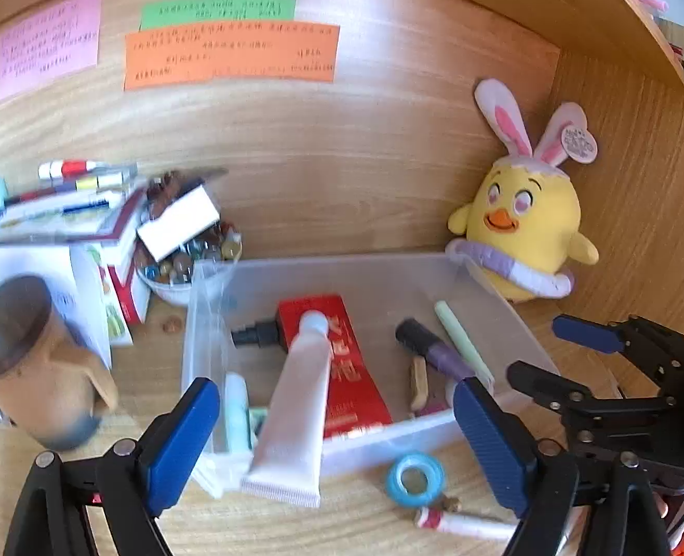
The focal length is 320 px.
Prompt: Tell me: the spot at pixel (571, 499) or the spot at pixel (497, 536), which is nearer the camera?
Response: the spot at pixel (571, 499)

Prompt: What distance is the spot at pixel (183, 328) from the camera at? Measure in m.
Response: about 0.276 metres

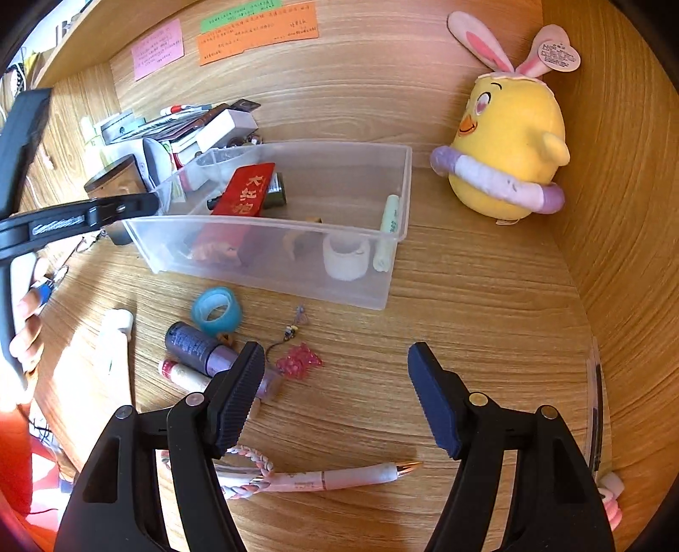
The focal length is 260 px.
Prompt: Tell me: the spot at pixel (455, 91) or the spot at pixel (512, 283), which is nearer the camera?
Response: the spot at pixel (512, 283)

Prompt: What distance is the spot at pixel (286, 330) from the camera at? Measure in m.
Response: about 0.184 metres

